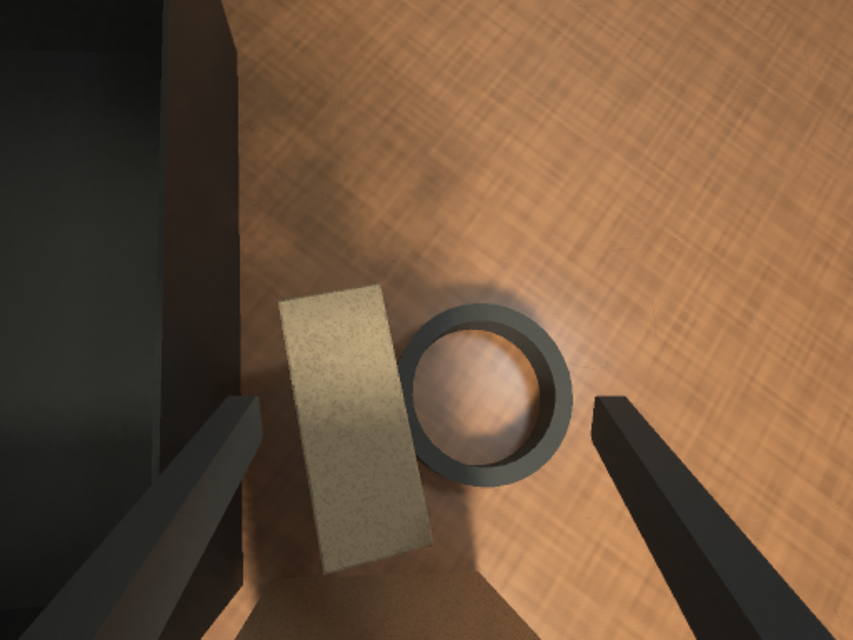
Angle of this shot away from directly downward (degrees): 15
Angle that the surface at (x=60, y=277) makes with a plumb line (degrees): 90
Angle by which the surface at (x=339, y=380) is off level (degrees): 0
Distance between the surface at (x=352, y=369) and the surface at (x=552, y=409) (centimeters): 14.6
